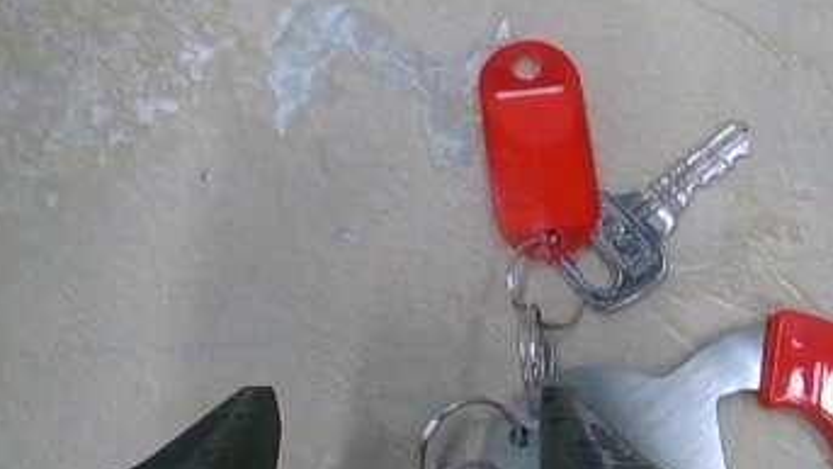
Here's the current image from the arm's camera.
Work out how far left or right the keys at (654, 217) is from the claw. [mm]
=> right: 49
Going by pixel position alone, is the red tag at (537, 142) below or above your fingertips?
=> above
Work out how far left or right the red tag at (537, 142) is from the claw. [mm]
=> right: 25
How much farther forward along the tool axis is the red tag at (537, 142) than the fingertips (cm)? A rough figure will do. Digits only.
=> 7
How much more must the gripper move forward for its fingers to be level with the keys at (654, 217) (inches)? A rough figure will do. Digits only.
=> 2
